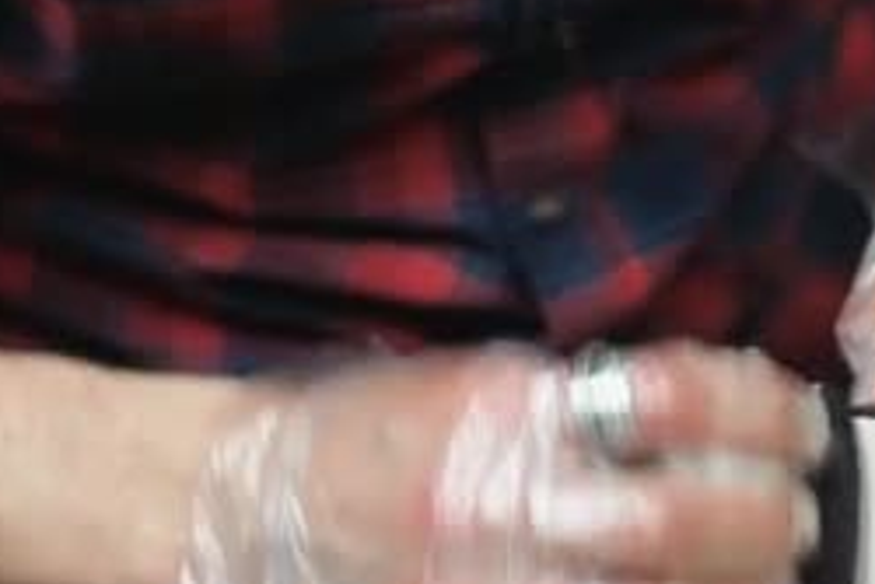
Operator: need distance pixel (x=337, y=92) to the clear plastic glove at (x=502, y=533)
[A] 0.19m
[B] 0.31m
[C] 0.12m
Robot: B
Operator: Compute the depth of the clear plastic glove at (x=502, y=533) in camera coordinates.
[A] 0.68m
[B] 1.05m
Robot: B
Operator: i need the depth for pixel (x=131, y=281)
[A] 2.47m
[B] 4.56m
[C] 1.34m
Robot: C
